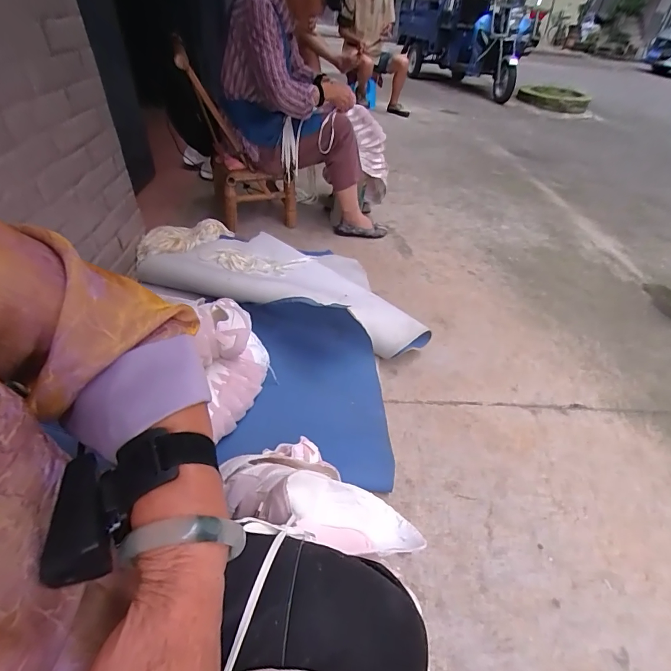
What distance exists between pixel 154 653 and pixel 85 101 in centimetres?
120.0

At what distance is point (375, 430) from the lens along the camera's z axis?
3.080 feet

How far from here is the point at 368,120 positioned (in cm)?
132.2

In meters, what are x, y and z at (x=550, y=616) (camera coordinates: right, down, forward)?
(0.384, 0.502, 0.681)

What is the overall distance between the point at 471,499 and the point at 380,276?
860 mm

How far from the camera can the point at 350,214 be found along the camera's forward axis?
153.9 cm

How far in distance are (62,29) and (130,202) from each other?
459 millimetres

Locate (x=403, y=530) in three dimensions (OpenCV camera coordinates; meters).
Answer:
(0.097, 0.280, 0.546)

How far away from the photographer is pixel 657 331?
134.5 centimetres

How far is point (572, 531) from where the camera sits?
80.1 centimetres

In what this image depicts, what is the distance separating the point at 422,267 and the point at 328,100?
2.250ft

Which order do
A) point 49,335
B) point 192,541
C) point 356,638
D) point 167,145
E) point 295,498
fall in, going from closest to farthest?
1. point 192,541
2. point 49,335
3. point 356,638
4. point 295,498
5. point 167,145

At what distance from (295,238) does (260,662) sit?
1439mm

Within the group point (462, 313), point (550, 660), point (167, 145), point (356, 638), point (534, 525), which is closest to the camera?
point (356, 638)

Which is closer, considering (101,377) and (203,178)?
(101,377)

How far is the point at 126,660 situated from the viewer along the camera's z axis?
163 mm

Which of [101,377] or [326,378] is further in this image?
[326,378]

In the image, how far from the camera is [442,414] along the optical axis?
990mm

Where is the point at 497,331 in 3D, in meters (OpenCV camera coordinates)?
(0.537, -0.013, 1.269)

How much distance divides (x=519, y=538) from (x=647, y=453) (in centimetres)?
47.6

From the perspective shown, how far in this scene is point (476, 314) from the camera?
51.61 inches

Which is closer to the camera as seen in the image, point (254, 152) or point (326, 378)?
point (326, 378)

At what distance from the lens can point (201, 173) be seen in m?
1.789
